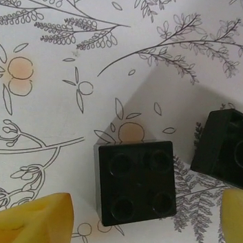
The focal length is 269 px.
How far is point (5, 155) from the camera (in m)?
0.113
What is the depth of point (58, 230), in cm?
7.9
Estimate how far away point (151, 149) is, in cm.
11.1
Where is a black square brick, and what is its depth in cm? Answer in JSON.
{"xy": [135, 182], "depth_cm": 10.7}
